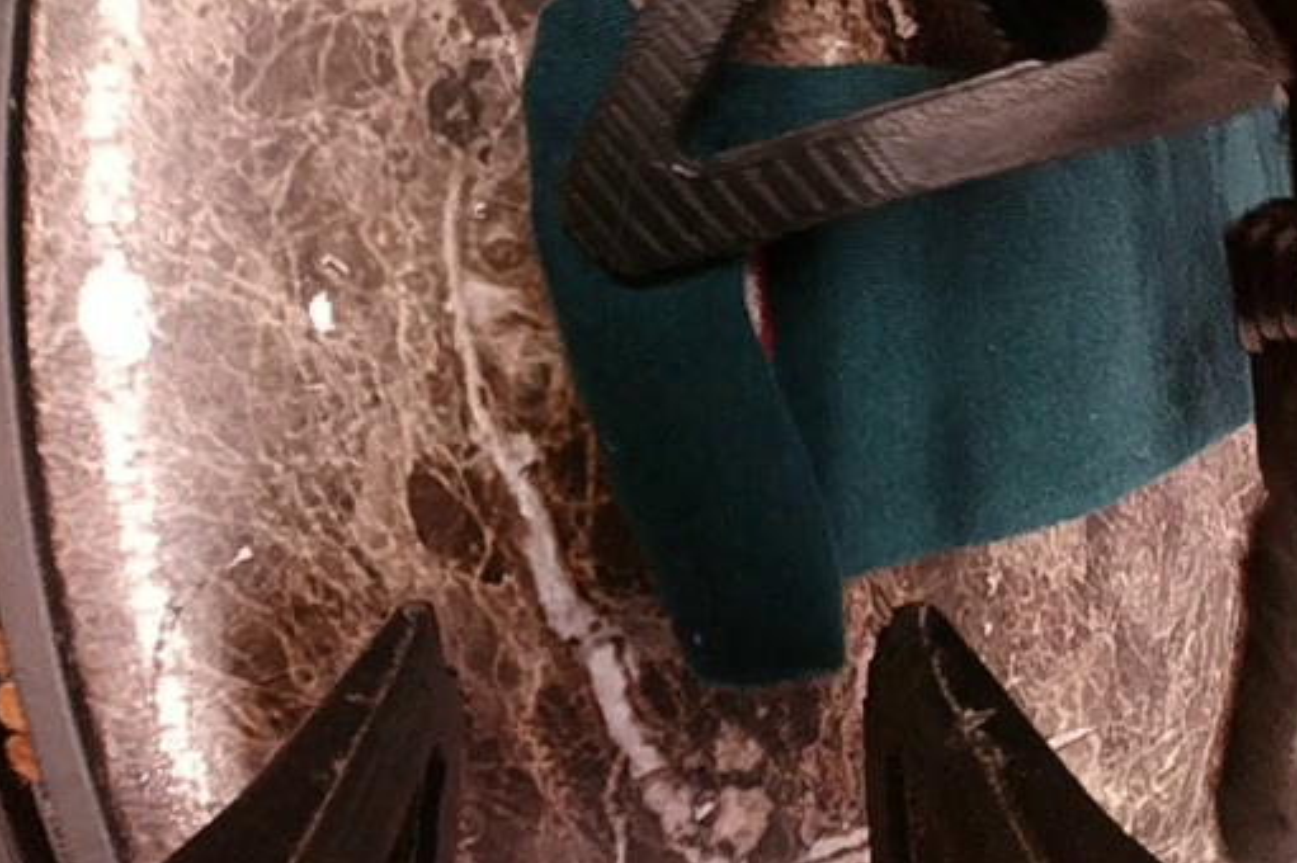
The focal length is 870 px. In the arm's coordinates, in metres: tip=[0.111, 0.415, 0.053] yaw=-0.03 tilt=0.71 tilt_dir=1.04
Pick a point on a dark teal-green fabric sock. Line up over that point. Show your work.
Dark teal-green fabric sock: at (1003, 349)
Spot straight below the gripper: (552, 557)
Error right in the image ≈ 0.071 m
Error up in the image ≈ 0.029 m
Image right, in the arm's axes = (cos(yaw), sin(yaw)) = (cos(-0.03), sin(-0.03)) = (1.000, -0.030)
Image up, in the arm's axes = (-sin(yaw), cos(yaw)) = (0.030, 1.000)
Move = error right × image right + error up × image up = 0.071 × (1.000, -0.030) + 0.029 × (0.030, 1.000) = (0.072, 0.027) m
Target = tip + move = (0.111, 0.415) + (0.072, 0.027) = (0.183, 0.442) m
Distance to move = √(0.072² + 0.027²) = 0.077 m
Already lined up (within 0.02 m)? 0.077 ≥ 0.02, so no
